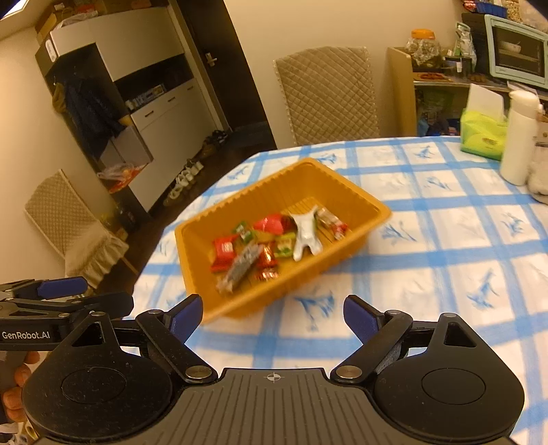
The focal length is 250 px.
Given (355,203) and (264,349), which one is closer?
(264,349)

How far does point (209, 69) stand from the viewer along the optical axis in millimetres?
2603

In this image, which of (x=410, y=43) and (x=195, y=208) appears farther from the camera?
(x=410, y=43)

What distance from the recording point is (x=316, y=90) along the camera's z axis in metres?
1.01

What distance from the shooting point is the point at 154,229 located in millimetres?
1973

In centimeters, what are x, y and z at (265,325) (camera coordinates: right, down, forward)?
(-1.0, 11.3, 31.4)

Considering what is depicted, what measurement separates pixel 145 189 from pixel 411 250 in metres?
2.19

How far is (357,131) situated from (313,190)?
0.82 meters

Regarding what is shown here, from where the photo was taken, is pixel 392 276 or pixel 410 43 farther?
pixel 410 43

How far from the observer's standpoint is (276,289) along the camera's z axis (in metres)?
0.31

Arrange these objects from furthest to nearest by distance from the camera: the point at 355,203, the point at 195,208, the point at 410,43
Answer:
1. the point at 410,43
2. the point at 195,208
3. the point at 355,203

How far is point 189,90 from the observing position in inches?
97.46

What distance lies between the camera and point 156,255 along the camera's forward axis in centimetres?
49.0

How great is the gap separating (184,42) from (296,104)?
2.34m

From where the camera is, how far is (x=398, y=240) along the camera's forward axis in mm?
342

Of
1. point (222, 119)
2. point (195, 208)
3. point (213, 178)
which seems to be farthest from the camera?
point (222, 119)

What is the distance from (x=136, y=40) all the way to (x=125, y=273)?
2167 millimetres

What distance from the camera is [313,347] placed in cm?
27.4

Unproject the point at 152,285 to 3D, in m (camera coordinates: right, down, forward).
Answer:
(-0.222, 0.090, 0.429)

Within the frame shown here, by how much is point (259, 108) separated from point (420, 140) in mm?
2729

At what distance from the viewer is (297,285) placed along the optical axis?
332 millimetres

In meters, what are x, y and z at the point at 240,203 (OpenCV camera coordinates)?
(-0.056, -0.056, 0.431)

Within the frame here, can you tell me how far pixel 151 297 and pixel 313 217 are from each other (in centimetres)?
31.0
